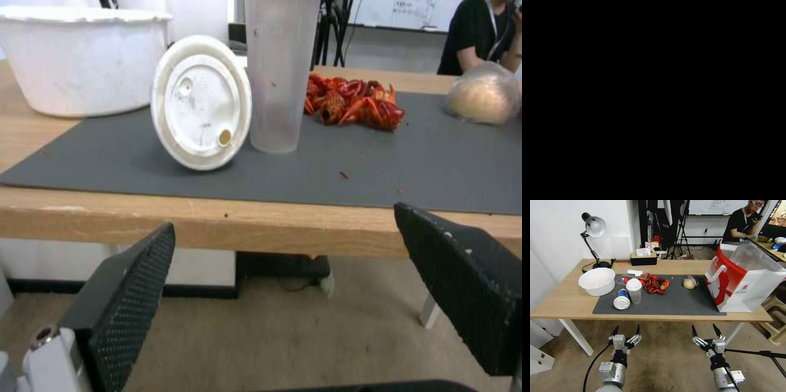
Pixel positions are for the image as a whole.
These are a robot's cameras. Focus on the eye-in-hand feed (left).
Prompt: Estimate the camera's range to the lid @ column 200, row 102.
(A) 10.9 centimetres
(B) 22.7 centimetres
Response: (B)

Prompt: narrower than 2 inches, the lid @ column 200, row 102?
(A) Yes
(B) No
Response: (B)

